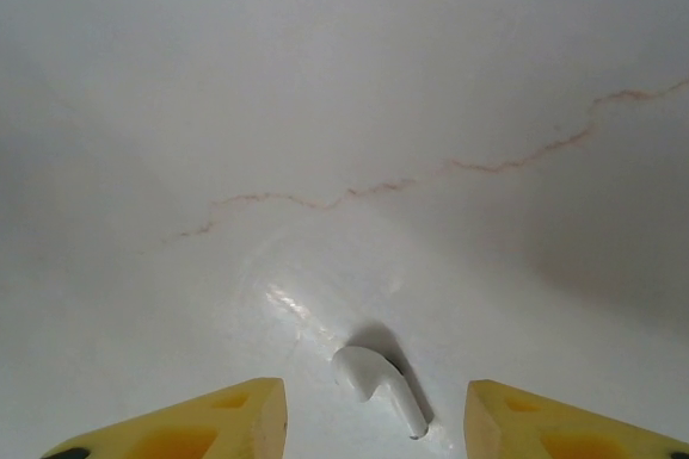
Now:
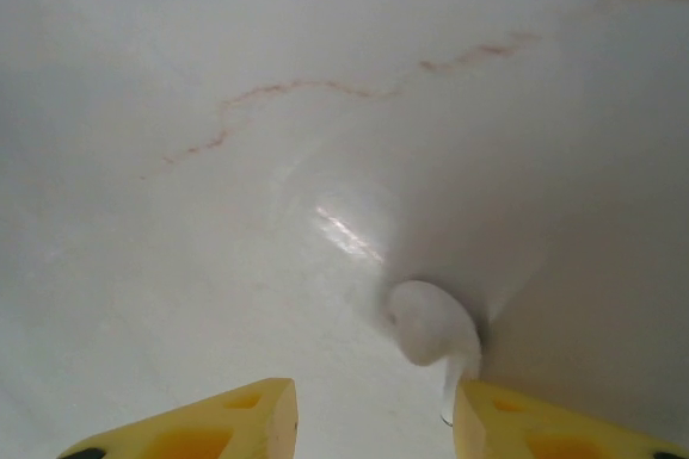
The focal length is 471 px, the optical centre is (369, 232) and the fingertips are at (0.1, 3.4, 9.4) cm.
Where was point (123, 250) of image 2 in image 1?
[113, 309]
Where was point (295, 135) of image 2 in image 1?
[264, 229]
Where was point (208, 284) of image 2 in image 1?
[184, 336]
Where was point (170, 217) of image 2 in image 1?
[159, 283]
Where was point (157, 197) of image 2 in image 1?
[150, 267]
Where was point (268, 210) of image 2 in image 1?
[239, 281]
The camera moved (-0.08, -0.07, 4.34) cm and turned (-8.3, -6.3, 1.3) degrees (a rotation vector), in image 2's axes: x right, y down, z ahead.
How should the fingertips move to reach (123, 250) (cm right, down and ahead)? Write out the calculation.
Same point in image 1: (113, 309)
Lens distortion: small
Without the rotation = (113, 309) rotated by (8.3, 6.3, -1.3) degrees = (180, 243)
Disparity in x = 180 - 123 = 57 px
Pixels from centre = 180 - 369 = -189 px
Depth = (focal length · move right - pixels from centre · move ahead) / disparity = (471 · (-0.08) - (-189) · 4.34) / 57 = (-37.68 - (-820.26)) / 57 = 782.58 / 57 = 13.7 cm
Right of the camera = (x - centre x) · depth / focal length = (123 - 369) · 13.7 / 471 = -7.2 cm
Down from the camera = (y - centre y) · depth / focal length = (250 - 232) · 13.7 / 471 = 0.5 cm
Offset = (right, down, depth) - fingertips = (-7.2, 0.5, 13.7) - (0.1, 3.4, 9.4) = (-7.3, -2.9, 4.3) cm
Between the fingers? no
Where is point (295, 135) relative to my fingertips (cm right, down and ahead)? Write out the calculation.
Same point in image 1: (264, 229)
Lens distortion: small
Without the rotation = (264, 229) rotated by (8.3, 6.3, -1.3) degrees = (316, 163)
Disparity in y = 163 - 135 = 28 px
Pixels from centre = 163 - 232 = -69 px
Depth = (focal length · move down - pixels from centre · move ahead) / disparity = (471 · (-0.07) - (-69) · 4.34) / 28 = (-32.97 - (-299.46)) / 28 = 266.49 / 28 = 9.5 cm
Right of the camera = (x - centre x) · depth / focal length = (295 - 369) · 9.5 / 471 = -1.5 cm
Down from the camera = (y - centre y) · depth / focal length = (135 - 232) · 9.5 / 471 = -2.0 cm
Offset = (right, down, depth) - fingertips = (-1.5, -2.0, 9.5) - (0.1, 3.4, 9.4) = (-1.6, -5.4, 0.1) cm
Between the fingers? no
